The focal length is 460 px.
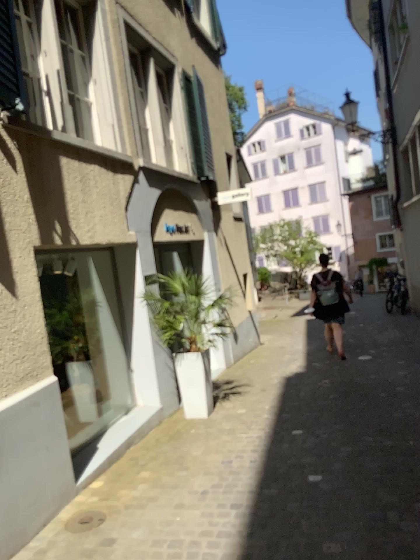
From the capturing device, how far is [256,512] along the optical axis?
9.21 ft

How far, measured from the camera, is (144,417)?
468cm

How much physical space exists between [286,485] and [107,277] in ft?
9.16

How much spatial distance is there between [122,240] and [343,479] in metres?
2.81

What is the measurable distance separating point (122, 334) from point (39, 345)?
1.82 meters

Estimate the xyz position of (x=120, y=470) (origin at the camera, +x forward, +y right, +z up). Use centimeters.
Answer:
(367, -72, -152)

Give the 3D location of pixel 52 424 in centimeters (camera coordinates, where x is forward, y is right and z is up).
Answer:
(321, -110, -101)

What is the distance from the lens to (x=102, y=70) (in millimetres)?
4676

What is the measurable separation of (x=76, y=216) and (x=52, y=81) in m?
1.27

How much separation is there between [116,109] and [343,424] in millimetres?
3814

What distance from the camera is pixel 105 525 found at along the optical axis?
9.36 ft

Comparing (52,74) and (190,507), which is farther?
(52,74)

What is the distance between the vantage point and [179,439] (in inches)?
165

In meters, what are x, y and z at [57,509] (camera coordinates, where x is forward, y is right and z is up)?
(3.10, -1.03, -1.55)

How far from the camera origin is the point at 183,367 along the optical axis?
15.8ft

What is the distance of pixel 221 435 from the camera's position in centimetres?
418

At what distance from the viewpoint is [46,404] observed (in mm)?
3146

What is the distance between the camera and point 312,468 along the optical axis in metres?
3.34

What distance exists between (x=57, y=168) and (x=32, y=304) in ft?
3.74
